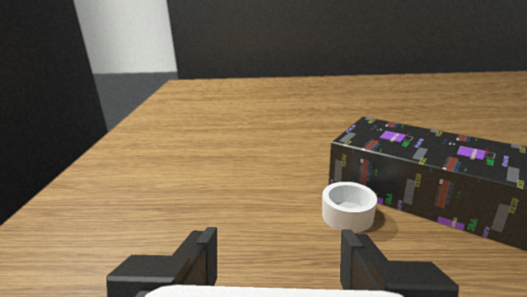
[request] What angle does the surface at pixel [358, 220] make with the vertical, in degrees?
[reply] Approximately 2°.
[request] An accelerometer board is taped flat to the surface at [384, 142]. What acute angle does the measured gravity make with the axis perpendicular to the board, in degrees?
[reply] Approximately 0°.
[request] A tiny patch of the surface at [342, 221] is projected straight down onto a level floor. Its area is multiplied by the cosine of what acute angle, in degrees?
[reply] Approximately 88°.
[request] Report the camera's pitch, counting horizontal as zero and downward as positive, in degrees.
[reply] Approximately 26°.
